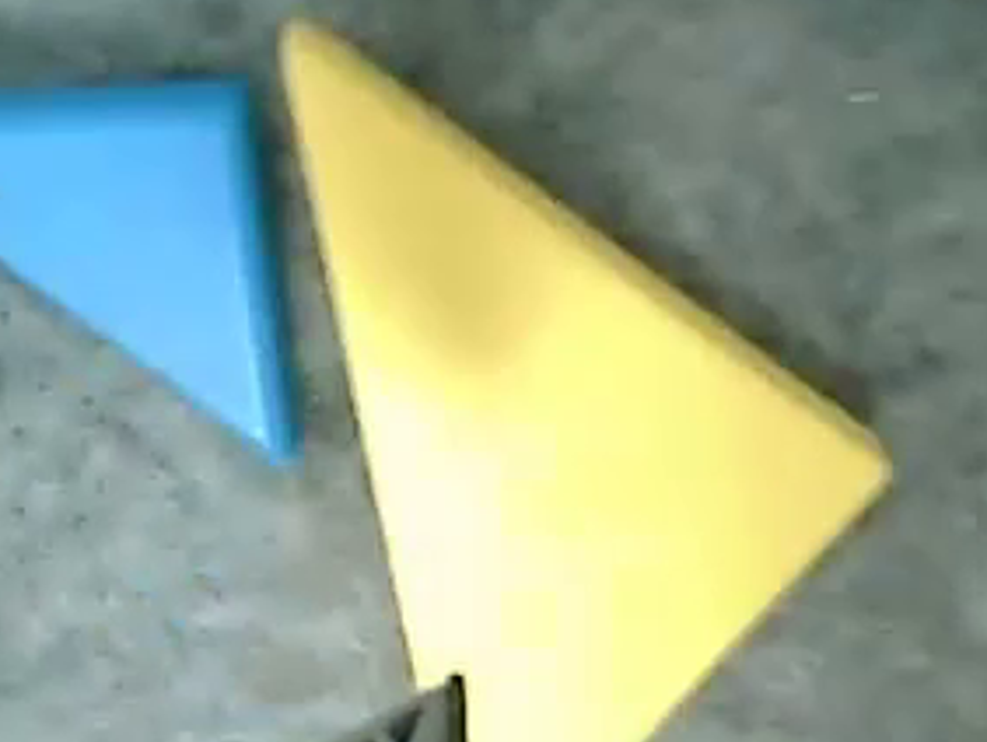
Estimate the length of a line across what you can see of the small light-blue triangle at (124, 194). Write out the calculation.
Real size ~ 2.5 cm
Edges: (49, 299), (209, 78)
Size in pixels = sqrt((209 - 49)**2 + (299 - 78)**2) = 273 px
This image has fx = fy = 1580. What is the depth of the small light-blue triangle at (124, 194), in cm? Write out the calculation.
Distance = focal length * real size / size in pixels = 1580 * 2.5 / 273 = 14.5 cm
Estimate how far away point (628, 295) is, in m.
0.142
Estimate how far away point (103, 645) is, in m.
0.164
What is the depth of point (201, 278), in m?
0.141
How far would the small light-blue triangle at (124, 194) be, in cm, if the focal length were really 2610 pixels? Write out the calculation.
Distance = focal length * real size / size in pixels = 2610 * 2.5 / 273 = 23.9 cm
